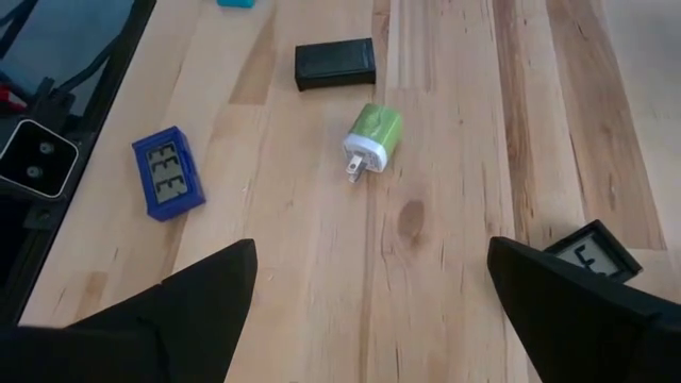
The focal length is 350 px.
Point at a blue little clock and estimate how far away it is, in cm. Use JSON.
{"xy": [171, 184], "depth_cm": 23.9}
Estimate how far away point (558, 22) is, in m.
0.284
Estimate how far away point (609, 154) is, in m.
0.235
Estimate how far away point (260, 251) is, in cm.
22.8
